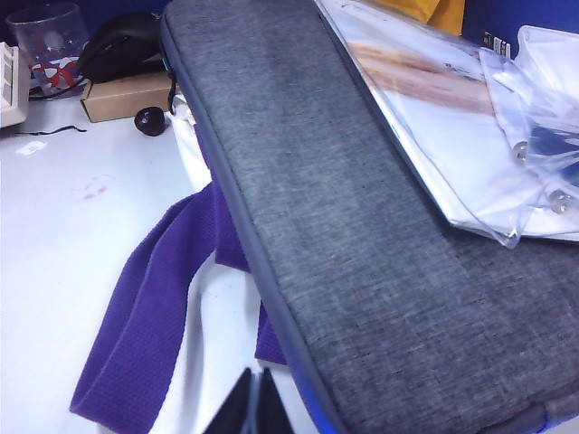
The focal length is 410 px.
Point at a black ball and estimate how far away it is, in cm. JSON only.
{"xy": [149, 119], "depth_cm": 41.2}
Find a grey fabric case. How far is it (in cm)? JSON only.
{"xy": [414, 325], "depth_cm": 14.4}
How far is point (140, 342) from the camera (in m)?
0.189
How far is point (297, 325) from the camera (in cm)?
14.8
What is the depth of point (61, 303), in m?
0.265
